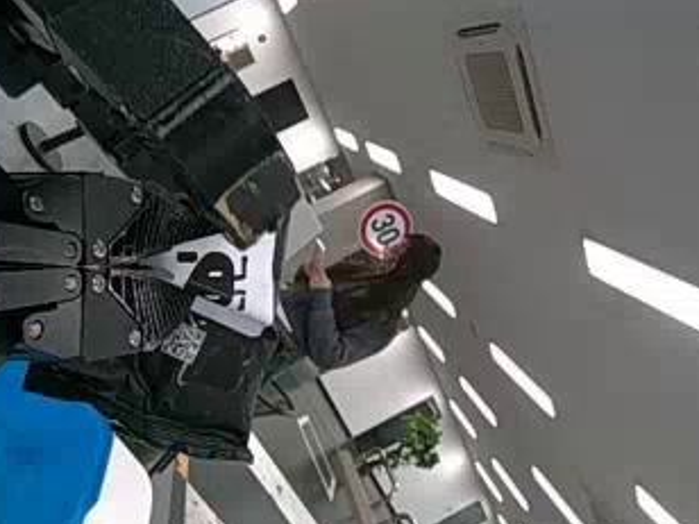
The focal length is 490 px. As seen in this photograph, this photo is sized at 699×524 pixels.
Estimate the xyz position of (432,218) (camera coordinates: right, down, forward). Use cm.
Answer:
(101.4, -52.8, 604.8)

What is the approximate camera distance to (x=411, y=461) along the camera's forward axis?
8.472 m

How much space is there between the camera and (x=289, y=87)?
8.733 m

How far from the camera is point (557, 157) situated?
3045 millimetres

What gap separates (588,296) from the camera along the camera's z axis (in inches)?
135.91

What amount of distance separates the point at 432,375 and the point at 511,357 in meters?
3.762

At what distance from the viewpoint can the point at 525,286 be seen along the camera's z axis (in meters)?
4.401

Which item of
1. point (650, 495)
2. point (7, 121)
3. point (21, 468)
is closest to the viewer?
point (21, 468)

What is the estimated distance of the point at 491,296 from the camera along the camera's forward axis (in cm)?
529.4

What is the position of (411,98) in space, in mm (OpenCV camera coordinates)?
(624, -1637, 4929)

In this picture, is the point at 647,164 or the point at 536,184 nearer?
the point at 647,164

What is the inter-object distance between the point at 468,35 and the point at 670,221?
185.9 cm

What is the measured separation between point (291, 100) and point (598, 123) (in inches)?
269.20

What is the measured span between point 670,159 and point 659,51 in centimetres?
48.4

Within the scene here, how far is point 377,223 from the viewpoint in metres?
4.131

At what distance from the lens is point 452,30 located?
358.8cm

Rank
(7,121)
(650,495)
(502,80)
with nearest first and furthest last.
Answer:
(7,121) < (502,80) < (650,495)

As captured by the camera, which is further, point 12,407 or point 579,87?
point 579,87

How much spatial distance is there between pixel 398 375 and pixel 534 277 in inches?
210.88

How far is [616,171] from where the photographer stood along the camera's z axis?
2589 mm

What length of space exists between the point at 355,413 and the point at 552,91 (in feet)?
23.705

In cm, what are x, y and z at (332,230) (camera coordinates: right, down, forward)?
(-26.2, -48.8, 760.3)

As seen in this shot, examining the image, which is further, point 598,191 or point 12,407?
point 598,191
